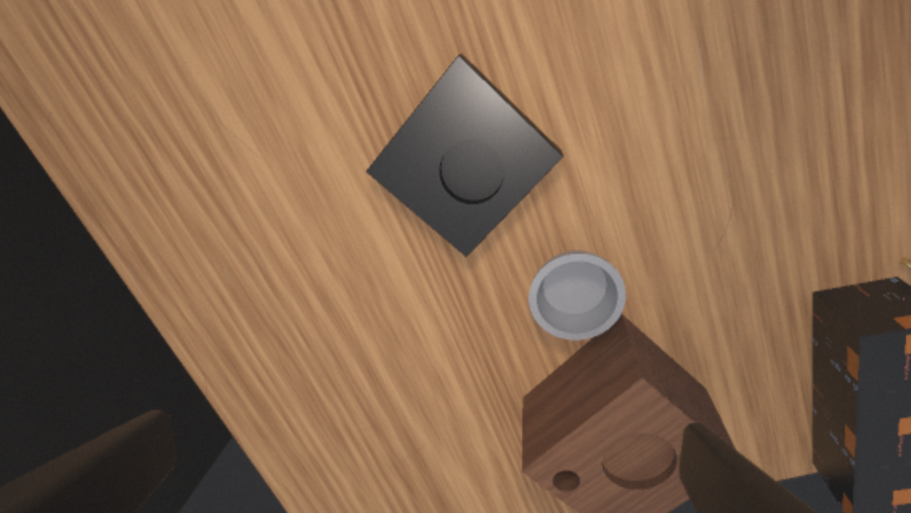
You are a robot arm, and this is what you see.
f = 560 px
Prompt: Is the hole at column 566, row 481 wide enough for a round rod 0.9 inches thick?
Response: No

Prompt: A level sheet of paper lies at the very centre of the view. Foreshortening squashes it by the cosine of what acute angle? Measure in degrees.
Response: 23°

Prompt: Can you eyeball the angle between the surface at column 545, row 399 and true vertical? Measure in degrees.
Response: 0°

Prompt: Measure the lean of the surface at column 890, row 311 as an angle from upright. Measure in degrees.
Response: 0°

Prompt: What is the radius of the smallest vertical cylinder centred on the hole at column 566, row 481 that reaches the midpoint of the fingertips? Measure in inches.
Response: 6.8 inches

